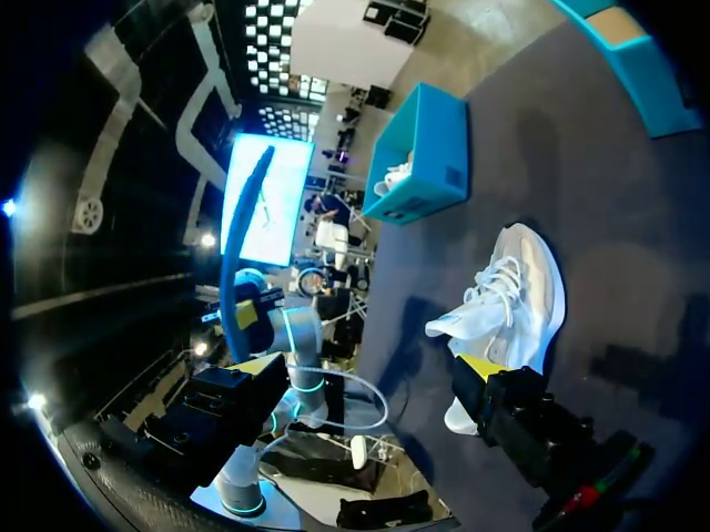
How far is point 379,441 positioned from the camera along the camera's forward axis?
1893mm

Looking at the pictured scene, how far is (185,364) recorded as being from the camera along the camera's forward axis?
15.158 feet

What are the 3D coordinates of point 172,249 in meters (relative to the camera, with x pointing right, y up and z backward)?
(-4.720, 0.540, -4.064)

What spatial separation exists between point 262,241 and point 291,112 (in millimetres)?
5846

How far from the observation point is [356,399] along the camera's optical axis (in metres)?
1.063

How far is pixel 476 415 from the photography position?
7.6 centimetres

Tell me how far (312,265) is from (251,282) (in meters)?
3.229

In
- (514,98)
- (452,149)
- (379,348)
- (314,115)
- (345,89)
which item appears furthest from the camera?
(314,115)

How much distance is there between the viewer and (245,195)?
0.567 ft

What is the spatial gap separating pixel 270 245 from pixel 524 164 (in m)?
1.831

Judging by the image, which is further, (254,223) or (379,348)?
(254,223)

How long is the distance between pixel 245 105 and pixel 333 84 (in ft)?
8.697

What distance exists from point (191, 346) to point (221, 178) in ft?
15.859

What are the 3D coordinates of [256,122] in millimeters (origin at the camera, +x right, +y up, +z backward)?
(-3334, 4403, -5210)

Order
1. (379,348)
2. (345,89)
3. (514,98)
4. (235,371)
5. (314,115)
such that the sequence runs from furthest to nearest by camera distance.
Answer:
(314,115), (345,89), (379,348), (514,98), (235,371)

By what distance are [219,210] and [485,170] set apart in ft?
22.403

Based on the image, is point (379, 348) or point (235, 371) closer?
point (235, 371)

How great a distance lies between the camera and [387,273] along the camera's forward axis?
85.1cm

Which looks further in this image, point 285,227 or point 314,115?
point 314,115

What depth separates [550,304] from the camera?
8.51 inches

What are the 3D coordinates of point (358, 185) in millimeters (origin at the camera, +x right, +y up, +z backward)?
(-265, 1965, -5022)

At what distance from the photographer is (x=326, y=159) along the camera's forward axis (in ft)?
19.162

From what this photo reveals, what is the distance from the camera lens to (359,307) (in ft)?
9.958
